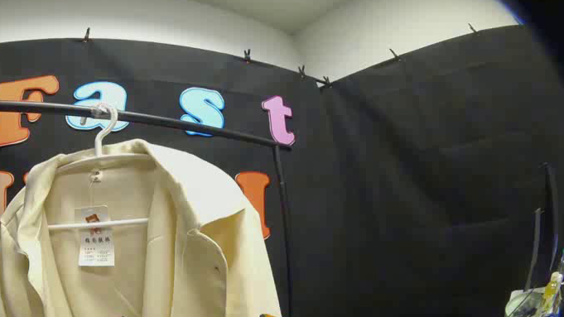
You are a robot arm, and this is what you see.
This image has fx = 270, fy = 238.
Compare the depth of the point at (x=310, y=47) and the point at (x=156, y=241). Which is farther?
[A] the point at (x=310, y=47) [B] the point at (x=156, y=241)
A
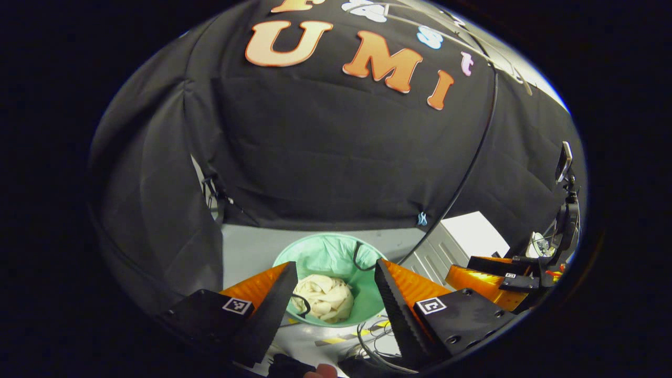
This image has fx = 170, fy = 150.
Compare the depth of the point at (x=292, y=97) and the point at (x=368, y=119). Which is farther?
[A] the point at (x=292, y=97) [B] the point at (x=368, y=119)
B
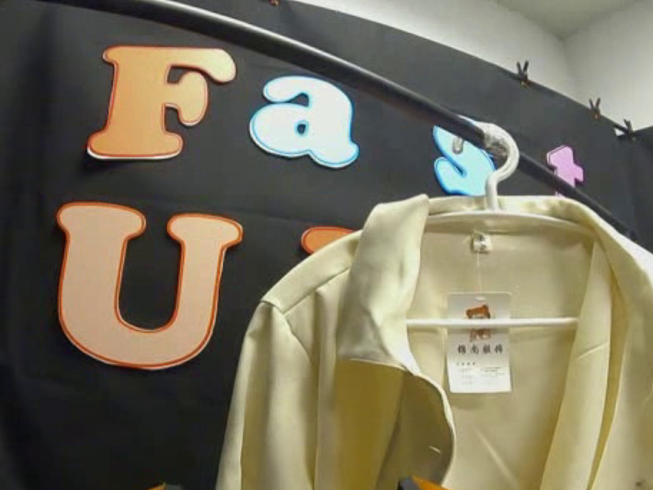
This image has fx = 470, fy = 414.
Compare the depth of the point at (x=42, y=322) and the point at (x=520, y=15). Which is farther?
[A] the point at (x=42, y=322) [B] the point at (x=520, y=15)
B
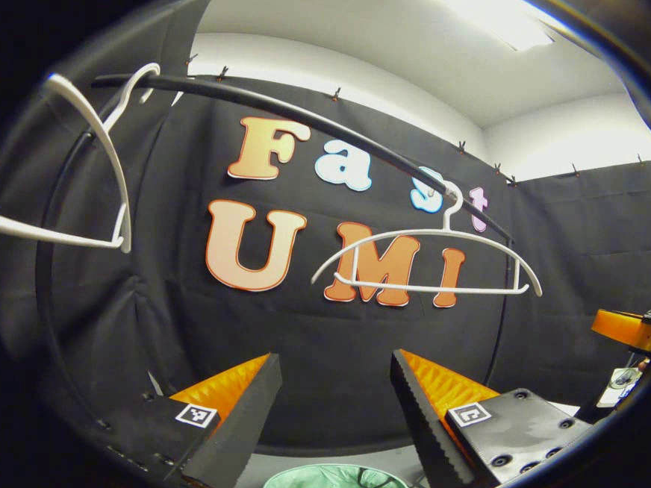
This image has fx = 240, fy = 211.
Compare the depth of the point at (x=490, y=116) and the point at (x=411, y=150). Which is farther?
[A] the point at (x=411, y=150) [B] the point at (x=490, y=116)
B
